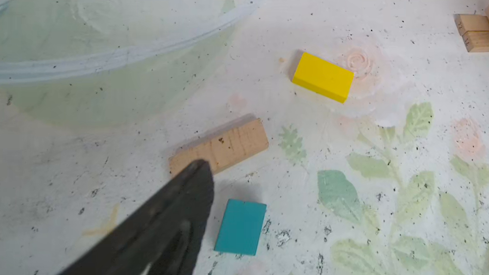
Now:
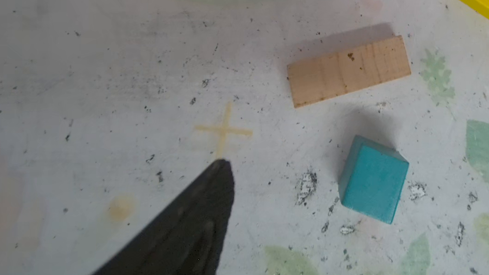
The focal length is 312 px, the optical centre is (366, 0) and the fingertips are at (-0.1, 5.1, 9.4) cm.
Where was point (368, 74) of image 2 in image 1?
[235, 151]
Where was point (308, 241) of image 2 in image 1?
out of view
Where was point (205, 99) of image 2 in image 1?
[94, 206]
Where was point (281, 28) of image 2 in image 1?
[164, 134]
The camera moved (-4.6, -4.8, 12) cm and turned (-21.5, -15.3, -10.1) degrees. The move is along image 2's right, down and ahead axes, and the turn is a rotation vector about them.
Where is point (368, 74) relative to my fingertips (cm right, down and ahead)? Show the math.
In image 1: (235, 151)
Lens distortion: small, but non-square pixels can throw off triangulation
Depth: about 19.6 cm
Right of the camera: about 0.1 cm
Down from the camera: about 4.3 cm
Offset = (right, down, depth) - fingertips = (0.1, 4.3, 19.6) - (-0.1, 5.1, 9.4) = (0.2, -0.8, 10.2) cm
Between the fingers? no
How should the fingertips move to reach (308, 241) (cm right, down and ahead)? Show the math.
In image 1: out of view, so can't triangulate
Depth: about 18.5 cm
Right of the camera: about -3.4 cm
Down from the camera: about 13.4 cm
Offset = (right, down, depth) - fingertips = (-3.4, 13.4, 18.5) - (-0.1, 5.1, 9.4) = (-3.3, 8.3, 9.1) cm
Between the fingers? no
